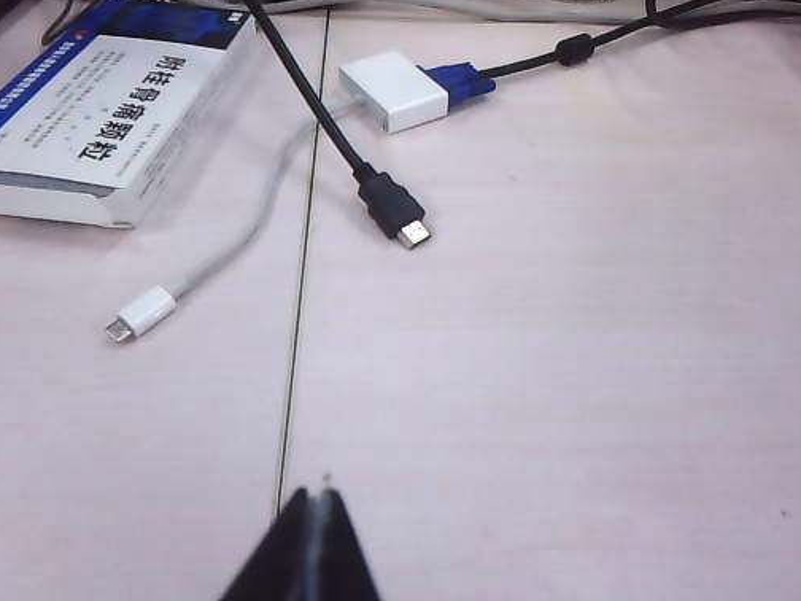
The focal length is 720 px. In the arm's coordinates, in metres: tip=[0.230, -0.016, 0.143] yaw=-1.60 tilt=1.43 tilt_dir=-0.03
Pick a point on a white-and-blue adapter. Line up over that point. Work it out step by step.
White-and-blue adapter: at (406, 88)
Where the gripper would land: below the image
Gap right in the image ~ 0.017 m
Gap up in the image ~ 0.312 m
Image right, in the arm's axes = (cos(yaw), sin(yaw)) = (cos(-1.60), sin(-1.60)) = (-0.029, -1.000)
Image up, in the arm's axes = (-sin(yaw), cos(yaw)) = (1.000, -0.029)
Move = gap right * image right + gap up * image up = 0.017 * (-0.029, -1.000) + 0.312 * (1.000, -0.029) = (0.312, -0.026) m
New position = tip + move = (0.230, -0.016) + (0.312, -0.026) = (0.542, -0.042) m
Distance to move = sqrt(0.312**2 + (-0.026)**2) = 0.313 m
Already lined up (within 0.02 m)? 0.313 >= 0.02, so no
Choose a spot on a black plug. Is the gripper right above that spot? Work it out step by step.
Black plug: at (398, 212)
Where the gripper would land: below the image
Gap right in the image ~ 0.013 m
Gap up in the image ~ 0.206 m
Image right, in the arm's axes = (cos(yaw), sin(yaw)) = (cos(-1.60), sin(-1.60)) = (-0.029, -1.000)
Image up, in the arm's axes = (-sin(yaw), cos(yaw)) = (1.000, -0.029)
Move = gap right * image right + gap up * image up = 0.013 * (-0.029, -1.000) + 0.206 * (1.000, -0.029) = (0.206, -0.019) m
New position = tip + move = (0.230, -0.016) + (0.206, -0.019) = (0.436, -0.035) m
Distance to move = sqrt(0.206**2 + (-0.019)**2) = 0.207 m
Lined up (within 0.02 m)? 0.207 >= 0.02, so no
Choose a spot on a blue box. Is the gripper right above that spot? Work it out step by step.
Blue box: at (89, 108)
Where the gripper would land: below the image
Gap right in the image ~ -0.141 m
Gap up in the image ~ 0.268 m
Image right, in the arm's axes = (cos(yaw), sin(yaw)) = (cos(-1.60), sin(-1.60)) = (-0.029, -1.000)
Image up, in the arm's axes = (-sin(yaw), cos(yaw)) = (1.000, -0.029)
Move = gap right * image right + gap up * image up = -0.141 * (-0.029, -1.000) + 0.268 * (1.000, -0.029) = (0.272, 0.133) m
New position = tip + move = (0.230, -0.016) + (0.272, 0.133) = (0.502, 0.117) m
Distance to move = sqrt(0.272**2 + 0.133**2) = 0.303 m
Lined up (within 0.02 m)? 0.303 >= 0.02, so no
